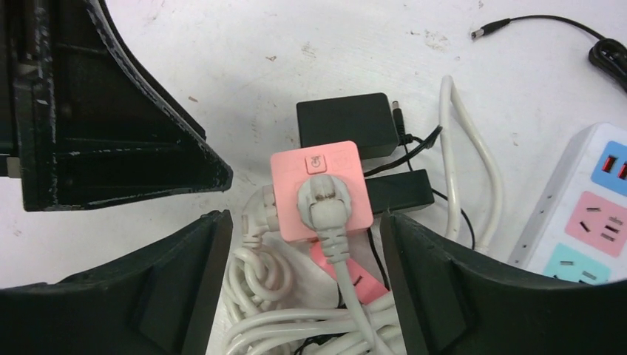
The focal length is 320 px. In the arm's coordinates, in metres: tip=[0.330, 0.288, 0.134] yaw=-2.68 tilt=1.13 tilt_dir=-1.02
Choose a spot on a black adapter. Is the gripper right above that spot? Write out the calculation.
Black adapter: pixel (351, 117)
Spot straight below the gripper: (316, 223)
Error right in the image ~ 0.019 m
Error up in the image ~ 0.083 m
Image right, in the arm's axes = (cos(yaw), sin(yaw)) = (cos(-2.68), sin(-2.68)) = (-0.895, -0.445)
Image up, in the arm's axes = (-sin(yaw), cos(yaw)) = (0.445, -0.895)
Move = error right * image right + error up * image up = 0.019 * (-0.895, -0.445) + 0.083 * (0.445, -0.895) = (0.020, -0.083) m
Goal = tip + move = (0.330, 0.288) + (0.020, -0.083) = (0.350, 0.205) m
Length of the move = sqrt(0.020**2 + (-0.083)**2) = 0.085 m
Lined up (within 0.02 m)? 0.085 >= 0.02, so no
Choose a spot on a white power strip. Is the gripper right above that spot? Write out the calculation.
White power strip: pixel (568, 248)
Spot straight below the gripper: (316, 223)
Error right in the image ~ 0.163 m
Error up in the image ~ -0.012 m
Image right, in the arm's axes = (cos(yaw), sin(yaw)) = (cos(-2.68), sin(-2.68)) = (-0.895, -0.445)
Image up, in the arm's axes = (-sin(yaw), cos(yaw)) = (0.445, -0.895)
Move = error right * image right + error up * image up = 0.163 * (-0.895, -0.445) + (-0.012) * (0.445, -0.895) = (-0.151, -0.062) m
Goal = tip + move = (0.330, 0.288) + (-0.151, -0.062) = (0.179, 0.226) m
Length of the move = sqrt((-0.151)**2 + (-0.062)**2) = 0.163 m
Lined up (within 0.02 m)? 0.163 >= 0.02, so no
